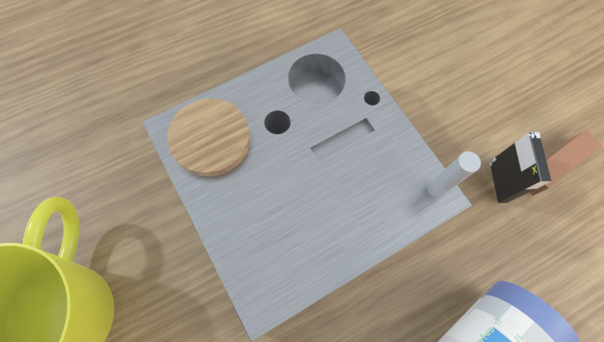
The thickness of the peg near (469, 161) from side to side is 1.2 cm.
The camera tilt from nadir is 19°.
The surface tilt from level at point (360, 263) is 0°.
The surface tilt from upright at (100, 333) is 5°.
